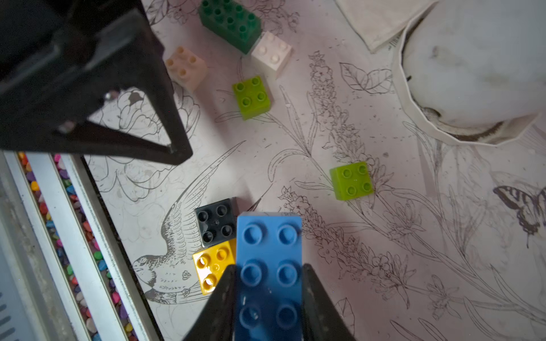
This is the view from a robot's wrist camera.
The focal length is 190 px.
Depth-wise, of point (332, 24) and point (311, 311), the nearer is point (311, 311).
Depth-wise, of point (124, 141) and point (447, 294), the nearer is point (124, 141).
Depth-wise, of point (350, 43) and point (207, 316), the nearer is point (207, 316).
